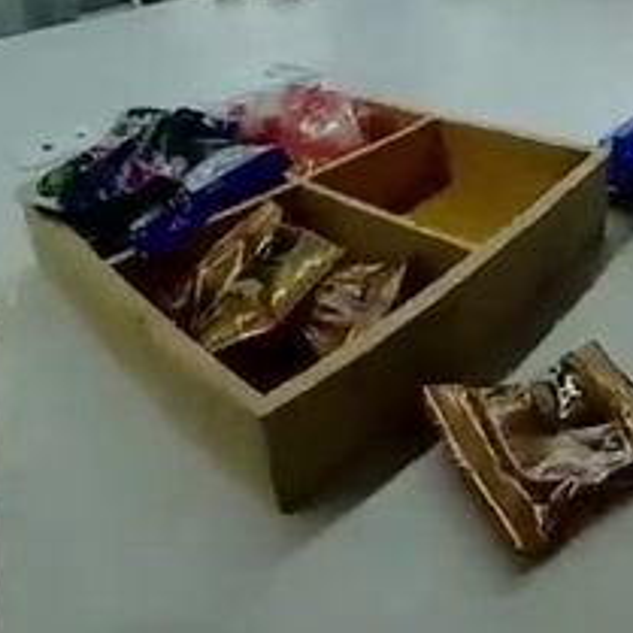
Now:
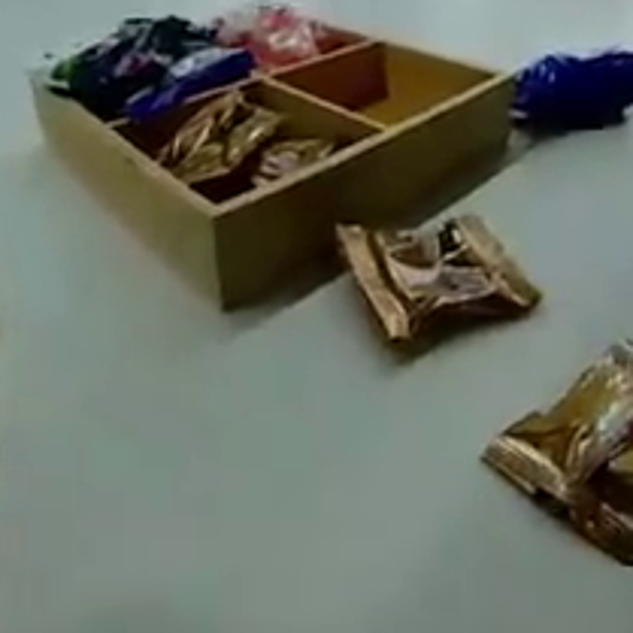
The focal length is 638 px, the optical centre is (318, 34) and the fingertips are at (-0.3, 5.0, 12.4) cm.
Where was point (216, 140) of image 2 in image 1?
[252, 275]
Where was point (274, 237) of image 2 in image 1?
[340, 416]
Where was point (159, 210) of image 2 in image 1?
[184, 383]
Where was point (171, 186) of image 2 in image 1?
[201, 365]
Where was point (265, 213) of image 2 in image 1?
[328, 393]
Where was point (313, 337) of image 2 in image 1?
[405, 540]
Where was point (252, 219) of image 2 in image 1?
[312, 403]
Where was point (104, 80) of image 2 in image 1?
[103, 195]
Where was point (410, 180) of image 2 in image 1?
[503, 300]
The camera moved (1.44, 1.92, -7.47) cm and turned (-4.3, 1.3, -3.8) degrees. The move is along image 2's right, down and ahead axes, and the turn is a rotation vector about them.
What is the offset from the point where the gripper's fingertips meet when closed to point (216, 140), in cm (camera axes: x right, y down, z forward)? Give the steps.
Same point in image 1: (252, 275)
Lens distortion: too large to triangulate
Estimated depth ≈ 30.8 cm
Right of the camera = (x - centre x) · depth / focal length = (216 - 318) · 30.8 / 638 = -4.9 cm
Down from the camera = (y - centre y) · depth / focal length = (140 - 34) · 30.8 / 638 = 5.1 cm
From the fingertips = (right, down, depth) - fingertips = (-4.9, 5.1, 30.8) - (-0.3, 5.0, 12.4) = (-4.6, 0.1, 18.4) cm
If I closed now, would that point be between the fingertips? no
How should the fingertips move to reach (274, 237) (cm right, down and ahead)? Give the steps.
Same point in image 1: (340, 416)
Lens distortion: too large to triangulate
Estimated depth ≈ 24.6 cm
Right of the camera ≈ -1.8 cm
Down from the camera ≈ 8.1 cm
From the fingertips = (right, down, depth) - fingertips = (-1.8, 8.1, 24.6) - (-0.3, 5.0, 12.4) = (-1.5, 3.1, 12.2) cm
If I closed now, would that point be between the fingertips? no
